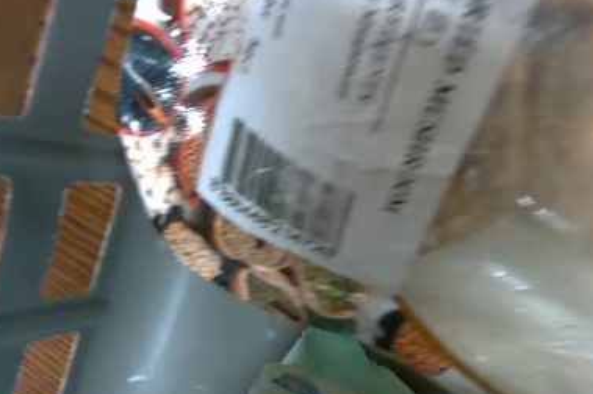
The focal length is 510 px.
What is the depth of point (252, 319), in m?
0.12
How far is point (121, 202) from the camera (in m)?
0.11
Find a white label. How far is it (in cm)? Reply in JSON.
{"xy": [368, 68], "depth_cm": 6.7}
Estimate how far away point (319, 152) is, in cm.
7.4
